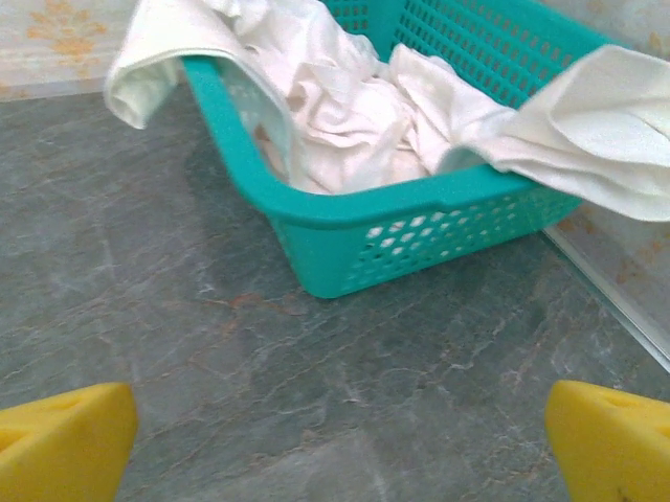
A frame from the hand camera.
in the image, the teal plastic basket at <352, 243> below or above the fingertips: above
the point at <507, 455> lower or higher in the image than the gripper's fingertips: lower
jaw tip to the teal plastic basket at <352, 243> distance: 8.8 cm
